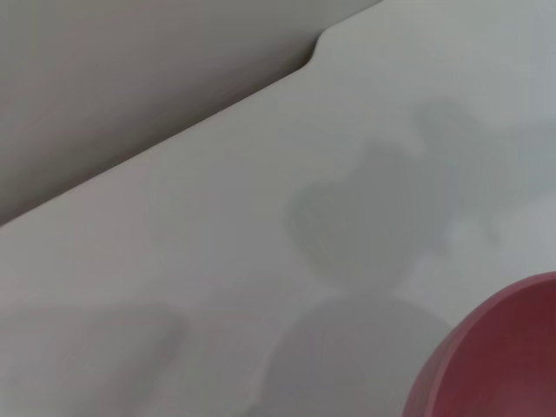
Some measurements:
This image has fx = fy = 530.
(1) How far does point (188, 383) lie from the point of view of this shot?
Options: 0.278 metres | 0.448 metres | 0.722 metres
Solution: 0.278 metres
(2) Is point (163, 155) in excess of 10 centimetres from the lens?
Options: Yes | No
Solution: Yes
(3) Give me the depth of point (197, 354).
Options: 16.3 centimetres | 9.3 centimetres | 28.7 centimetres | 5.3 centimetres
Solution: 28.7 centimetres
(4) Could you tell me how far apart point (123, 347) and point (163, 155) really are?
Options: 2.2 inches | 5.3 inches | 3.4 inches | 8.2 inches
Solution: 5.3 inches
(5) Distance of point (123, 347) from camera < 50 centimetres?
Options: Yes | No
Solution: Yes
